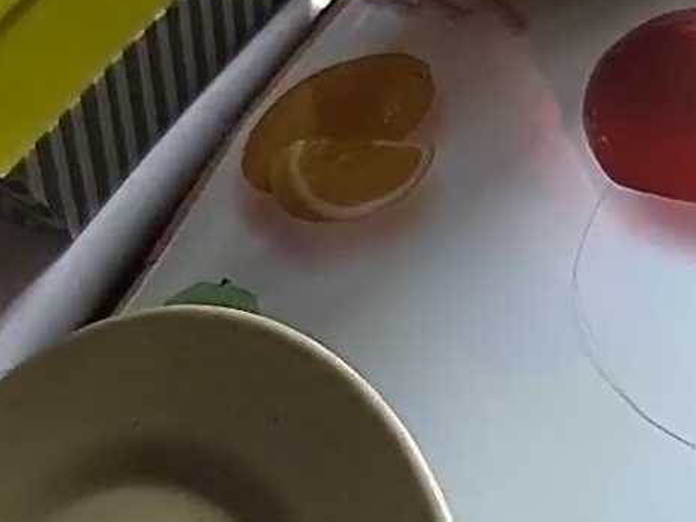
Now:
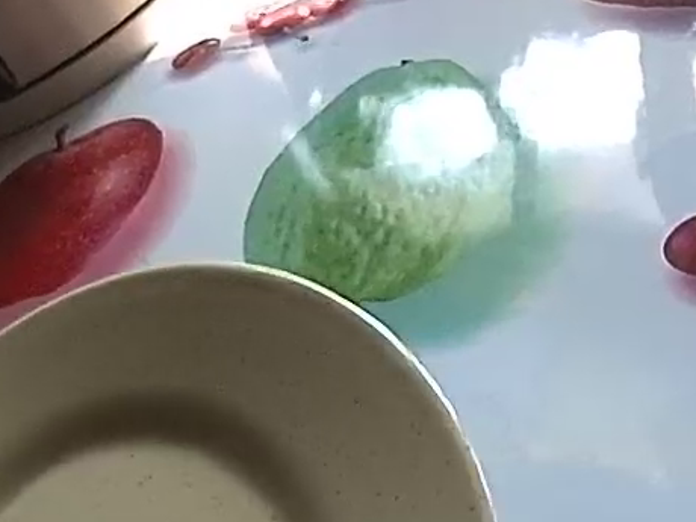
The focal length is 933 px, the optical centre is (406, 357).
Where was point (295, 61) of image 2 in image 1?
out of view
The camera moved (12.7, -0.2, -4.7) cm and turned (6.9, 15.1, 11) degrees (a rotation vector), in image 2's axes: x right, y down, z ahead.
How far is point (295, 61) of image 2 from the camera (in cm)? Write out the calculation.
In image 1: out of view, so can't triangulate
Depth ≈ 28.8 cm
